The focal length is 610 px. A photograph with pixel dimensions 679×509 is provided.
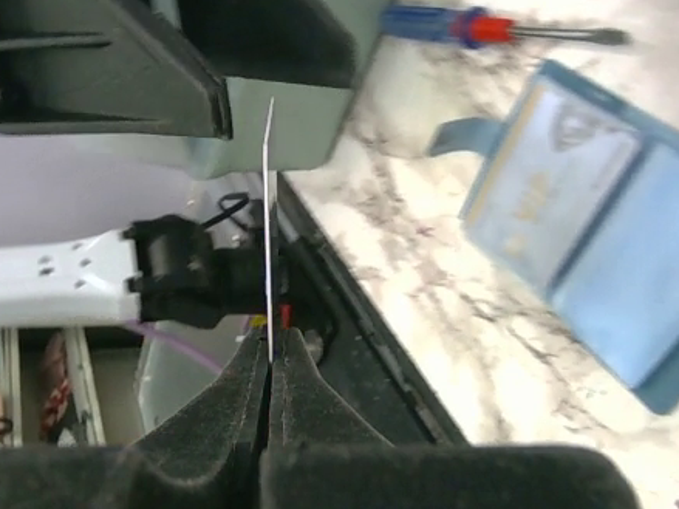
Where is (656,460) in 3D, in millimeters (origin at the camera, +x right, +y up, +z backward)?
(141, -92, -276)

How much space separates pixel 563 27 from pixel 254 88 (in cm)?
20.1

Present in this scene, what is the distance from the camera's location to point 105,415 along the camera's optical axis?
2.581 meters

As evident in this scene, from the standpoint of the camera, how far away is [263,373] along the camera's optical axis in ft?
0.359

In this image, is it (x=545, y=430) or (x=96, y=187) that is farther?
(x=96, y=187)

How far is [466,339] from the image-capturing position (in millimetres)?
378

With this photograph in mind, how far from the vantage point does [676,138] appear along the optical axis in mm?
269

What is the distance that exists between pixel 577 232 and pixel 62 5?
243 mm

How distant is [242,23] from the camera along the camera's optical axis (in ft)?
0.666

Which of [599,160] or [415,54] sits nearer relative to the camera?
[599,160]

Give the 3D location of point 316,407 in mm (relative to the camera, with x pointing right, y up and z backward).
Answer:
(-4, -23, -92)

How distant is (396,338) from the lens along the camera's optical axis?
0.438m

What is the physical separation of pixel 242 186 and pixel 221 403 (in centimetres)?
57.8

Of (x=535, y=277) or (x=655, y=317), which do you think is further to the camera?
(x=535, y=277)

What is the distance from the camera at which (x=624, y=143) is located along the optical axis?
27.8 cm

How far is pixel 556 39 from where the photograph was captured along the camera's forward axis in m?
0.326

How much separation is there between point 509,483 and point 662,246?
26.7 centimetres

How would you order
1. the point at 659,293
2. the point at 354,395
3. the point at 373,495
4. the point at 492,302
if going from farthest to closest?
the point at 354,395 → the point at 492,302 → the point at 659,293 → the point at 373,495

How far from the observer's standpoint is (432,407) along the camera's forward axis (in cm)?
40.4

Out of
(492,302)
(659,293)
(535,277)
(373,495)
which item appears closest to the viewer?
(373,495)

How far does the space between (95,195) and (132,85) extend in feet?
2.196

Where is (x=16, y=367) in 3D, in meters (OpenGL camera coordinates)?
(-1.427, -0.498, -2.578)

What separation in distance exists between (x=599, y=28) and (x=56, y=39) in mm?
258
